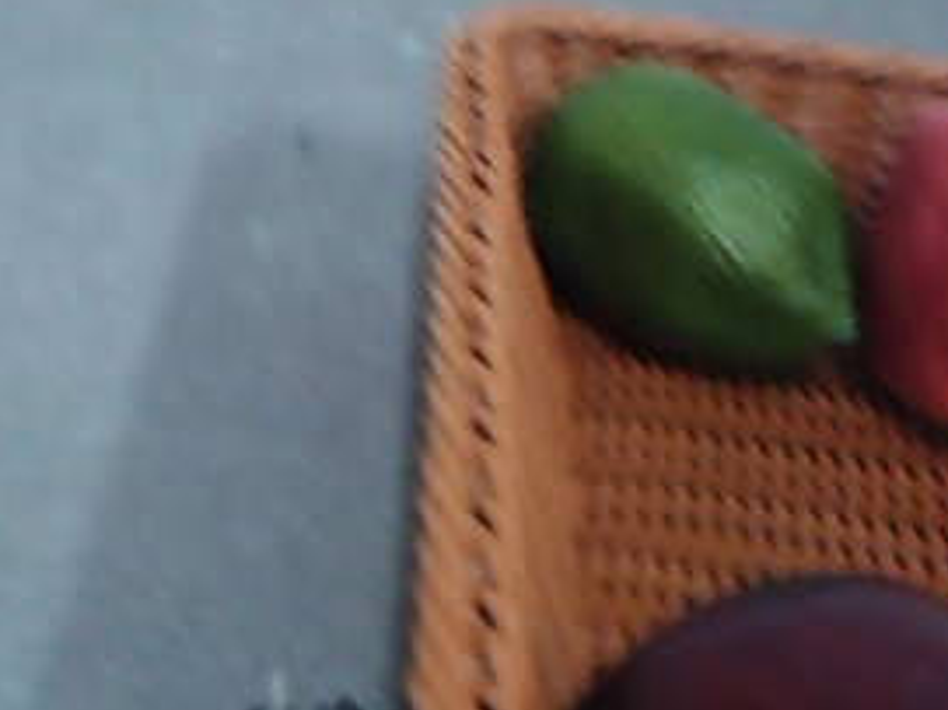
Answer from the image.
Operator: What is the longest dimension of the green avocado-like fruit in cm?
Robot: 8.4 centimetres.
